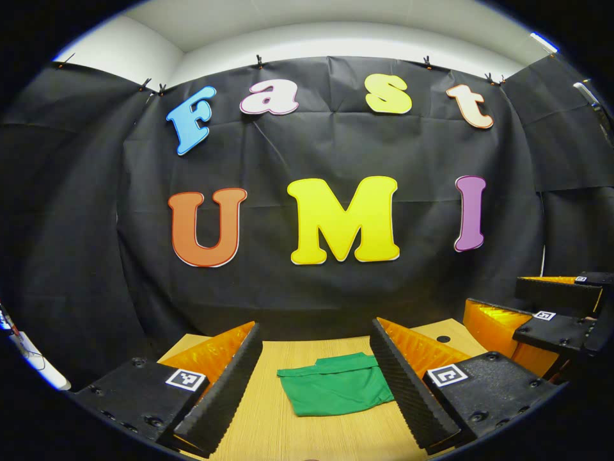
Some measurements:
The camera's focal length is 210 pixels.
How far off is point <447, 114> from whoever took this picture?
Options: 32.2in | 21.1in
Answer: 21.1in
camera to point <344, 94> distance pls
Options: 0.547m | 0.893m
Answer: 0.547m
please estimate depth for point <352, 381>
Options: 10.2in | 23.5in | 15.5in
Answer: 15.5in
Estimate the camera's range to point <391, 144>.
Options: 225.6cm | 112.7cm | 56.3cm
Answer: 56.3cm
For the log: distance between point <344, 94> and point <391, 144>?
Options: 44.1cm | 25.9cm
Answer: 25.9cm
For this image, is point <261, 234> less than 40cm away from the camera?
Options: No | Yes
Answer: No
